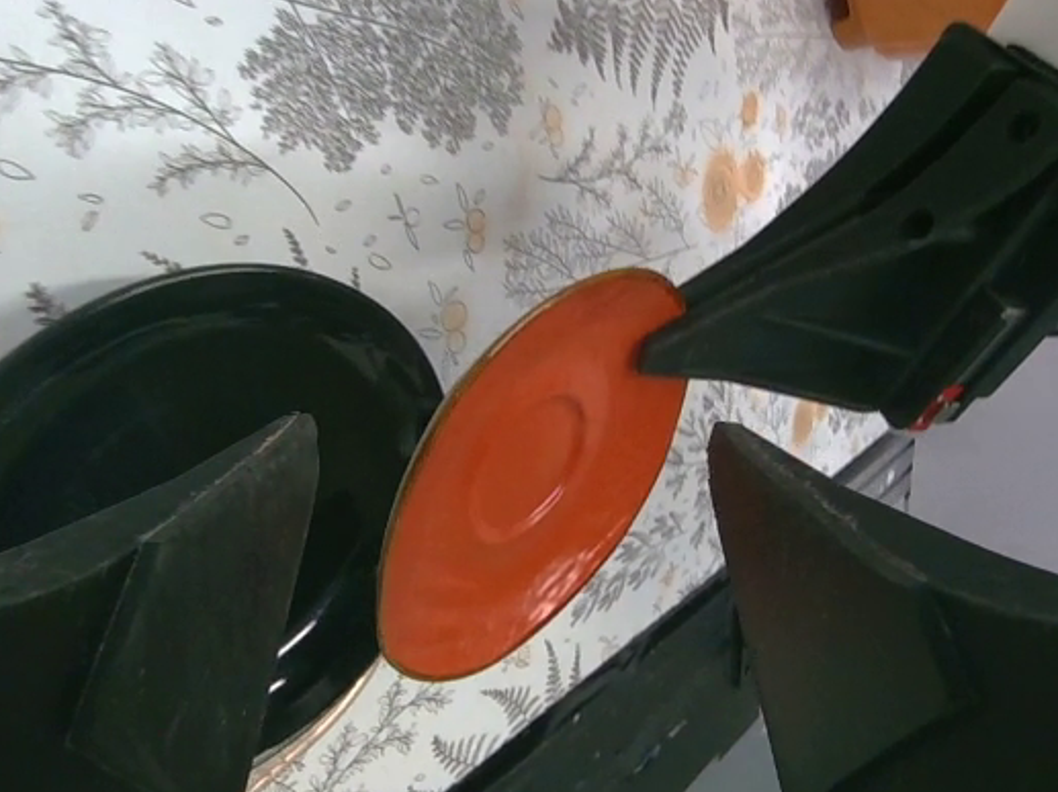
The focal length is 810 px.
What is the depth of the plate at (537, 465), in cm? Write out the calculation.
Real size ≈ 11.5 cm
Edges: (413, 676), (647, 272)
Apparent size = √((647 - 413)² + (676 - 272)²) = 467 px
Depth = focal length × real size / apparent size = 810 × 11.5 / 467 = 19.9 cm
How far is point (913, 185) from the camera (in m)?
0.208
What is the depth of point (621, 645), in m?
0.422
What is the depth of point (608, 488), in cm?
23.6
